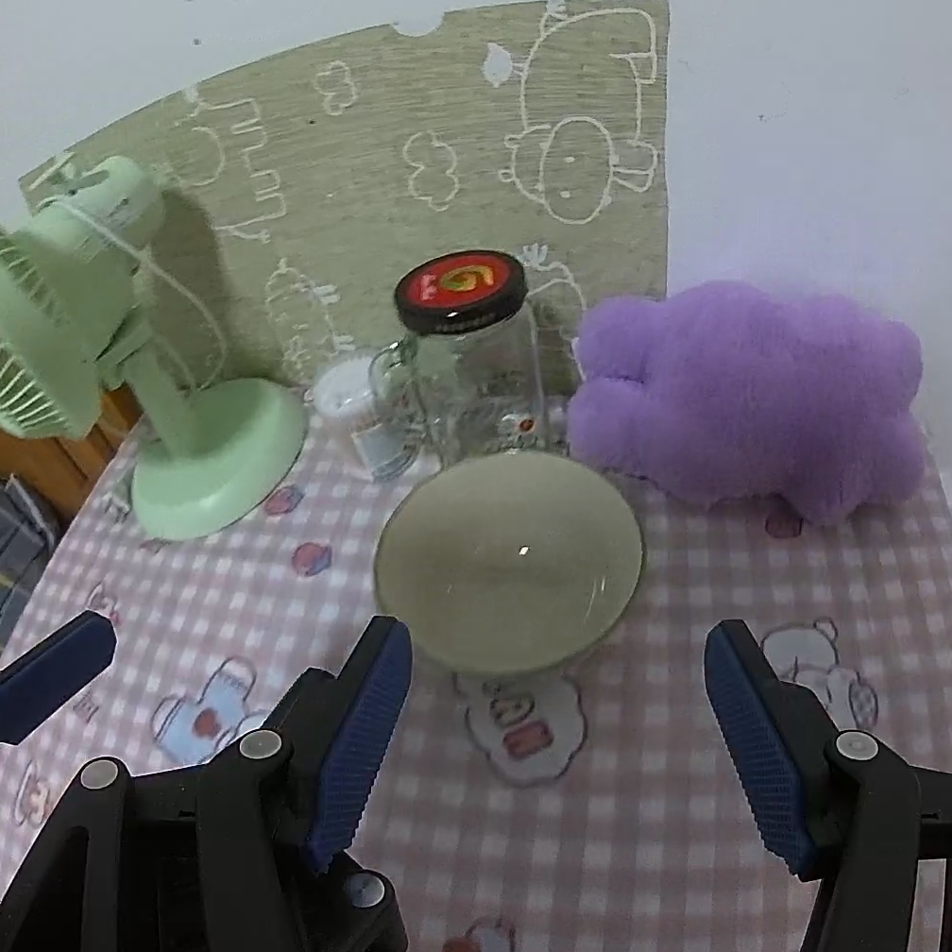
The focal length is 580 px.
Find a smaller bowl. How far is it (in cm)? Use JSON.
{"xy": [511, 561], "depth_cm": 31.0}
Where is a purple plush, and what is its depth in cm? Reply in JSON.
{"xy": [721, 391], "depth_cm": 31.1}
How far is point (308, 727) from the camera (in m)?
0.083
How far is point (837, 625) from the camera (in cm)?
29.2
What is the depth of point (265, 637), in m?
0.319
